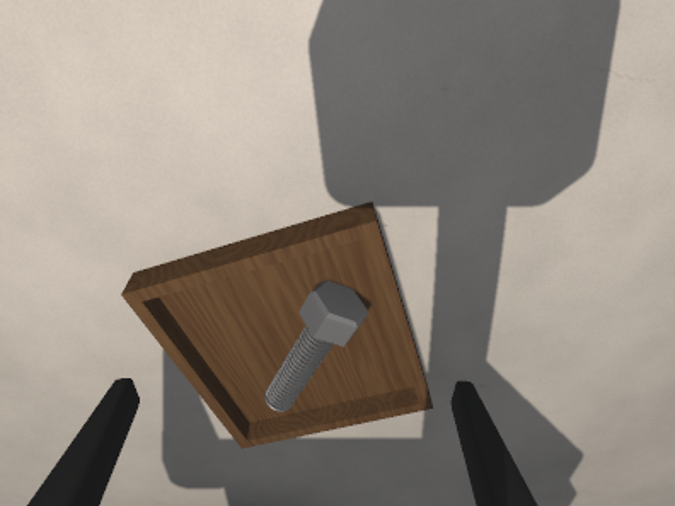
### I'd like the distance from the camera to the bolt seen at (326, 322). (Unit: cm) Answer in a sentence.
The range from the camera to the bolt seen at (326, 322) is 14.0 cm.

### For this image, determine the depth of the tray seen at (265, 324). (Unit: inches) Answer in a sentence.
The range from the camera to the tray seen at (265, 324) is 6.5 in.

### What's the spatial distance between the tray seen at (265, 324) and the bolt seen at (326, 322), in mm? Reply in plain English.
Straight-line distance, the tray seen at (265, 324) to the bolt seen at (326, 322): 34 mm.

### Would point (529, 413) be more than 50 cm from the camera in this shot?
no

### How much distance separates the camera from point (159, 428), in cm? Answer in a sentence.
The distance between the lens and point (159, 428) is 20.2 cm.

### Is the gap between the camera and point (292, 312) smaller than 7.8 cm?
no

